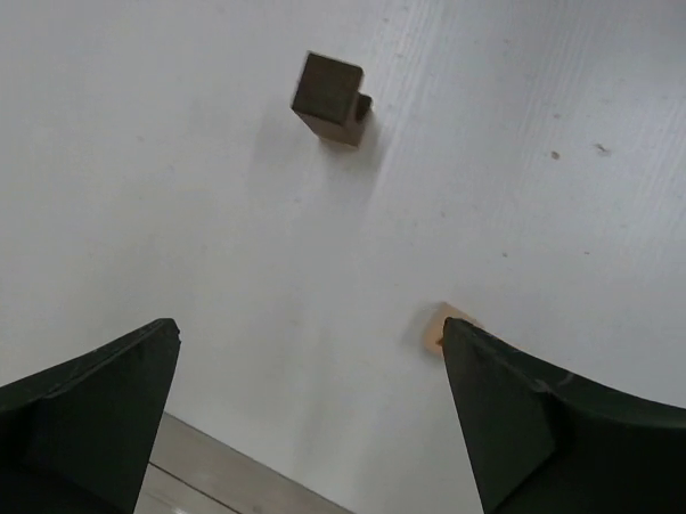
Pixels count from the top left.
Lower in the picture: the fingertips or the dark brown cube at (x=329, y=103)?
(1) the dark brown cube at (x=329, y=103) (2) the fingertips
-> 2
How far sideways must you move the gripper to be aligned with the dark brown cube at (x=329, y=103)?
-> right 0.009 metres
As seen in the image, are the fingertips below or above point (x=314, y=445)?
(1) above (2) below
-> 1
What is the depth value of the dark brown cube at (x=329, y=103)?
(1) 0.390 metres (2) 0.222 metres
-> 2
